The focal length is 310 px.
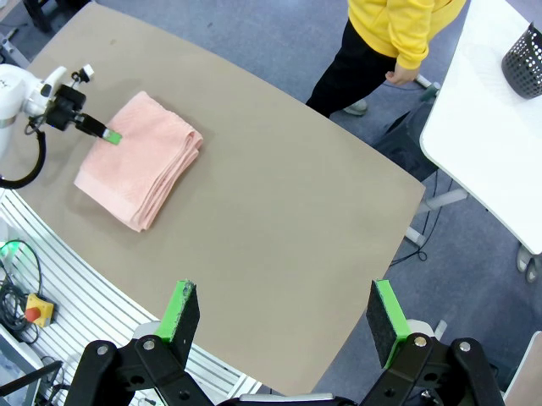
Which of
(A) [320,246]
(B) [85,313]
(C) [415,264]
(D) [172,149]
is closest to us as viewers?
(D) [172,149]

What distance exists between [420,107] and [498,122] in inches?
21.58

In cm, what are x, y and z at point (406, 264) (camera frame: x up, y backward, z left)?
(-31.3, -158.2, -74.6)

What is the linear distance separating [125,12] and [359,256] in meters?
2.247

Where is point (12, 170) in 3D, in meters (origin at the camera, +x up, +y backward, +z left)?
(0.105, -0.626, 0.720)

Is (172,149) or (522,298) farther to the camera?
(522,298)

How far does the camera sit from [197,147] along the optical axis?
653mm

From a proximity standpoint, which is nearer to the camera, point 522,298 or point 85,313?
point 85,313

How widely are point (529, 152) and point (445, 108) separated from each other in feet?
1.293

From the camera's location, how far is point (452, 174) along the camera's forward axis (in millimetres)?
733

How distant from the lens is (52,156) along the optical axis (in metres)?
0.643

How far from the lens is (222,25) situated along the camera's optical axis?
1736 mm

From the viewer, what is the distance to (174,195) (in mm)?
653

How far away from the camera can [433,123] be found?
0.749m

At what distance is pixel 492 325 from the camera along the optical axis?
1.546 meters

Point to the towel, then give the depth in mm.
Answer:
[140, 161], 600 mm

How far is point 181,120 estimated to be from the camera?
2.050ft

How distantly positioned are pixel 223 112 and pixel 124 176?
0.892 ft
